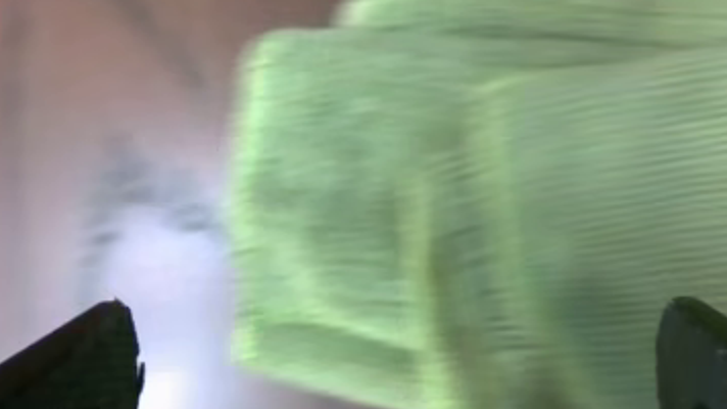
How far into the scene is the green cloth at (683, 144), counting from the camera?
Around 14.3 centimetres.
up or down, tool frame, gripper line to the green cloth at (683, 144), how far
0.5 centimetres up.
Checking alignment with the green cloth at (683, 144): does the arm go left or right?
Right.
